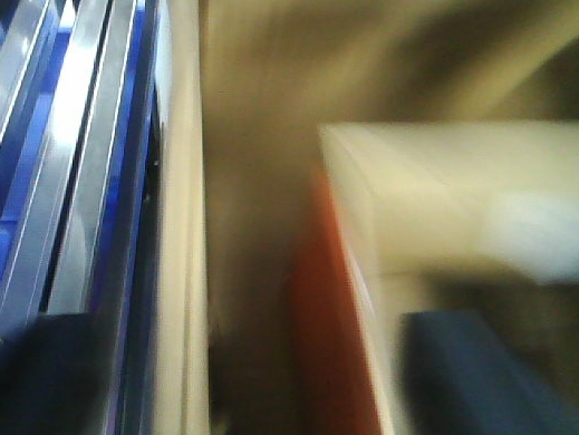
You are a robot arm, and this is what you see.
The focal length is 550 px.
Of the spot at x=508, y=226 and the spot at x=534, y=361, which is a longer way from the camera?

The spot at x=534, y=361

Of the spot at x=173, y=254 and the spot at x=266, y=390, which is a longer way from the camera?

The spot at x=266, y=390

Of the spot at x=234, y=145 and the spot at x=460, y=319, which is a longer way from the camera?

The spot at x=234, y=145

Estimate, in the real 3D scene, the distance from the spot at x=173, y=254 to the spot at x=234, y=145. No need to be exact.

10 inches

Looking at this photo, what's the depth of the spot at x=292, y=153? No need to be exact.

16 inches

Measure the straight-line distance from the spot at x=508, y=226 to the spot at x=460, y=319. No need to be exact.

7 inches

